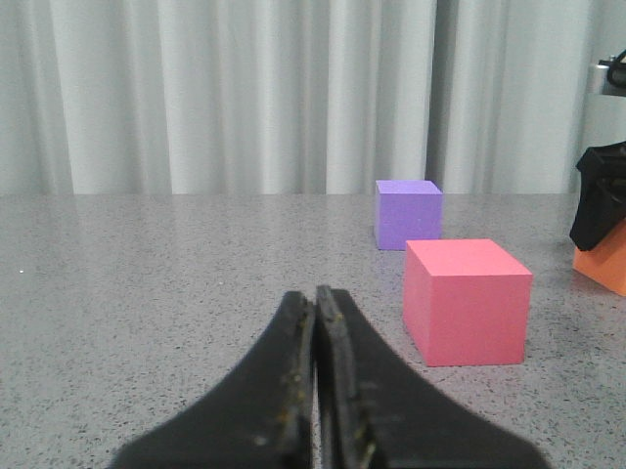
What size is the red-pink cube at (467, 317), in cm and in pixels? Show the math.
Physical span ≈ 8.4 cm
Endpoints: (467, 239), (467, 364)
Apparent span = 364 - 239 = 125 px
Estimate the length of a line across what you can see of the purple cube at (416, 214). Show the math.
Physical span ≈ 6.5 cm
Endpoints: (376, 214), (441, 214)
Apparent span = 441 - 376 = 65 px
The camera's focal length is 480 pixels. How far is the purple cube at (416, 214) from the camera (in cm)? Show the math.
Depth = focal length · physical span / apparent span = 480 · 6.5 / 65 = 48.0 cm
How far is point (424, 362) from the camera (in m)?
0.303
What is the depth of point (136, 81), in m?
0.722
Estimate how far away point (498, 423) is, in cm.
25.1
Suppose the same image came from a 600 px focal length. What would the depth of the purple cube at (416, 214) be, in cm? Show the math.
Depth = focal length · physical span / apparent span = 600 · 6.5 / 65 = 60.0 cm
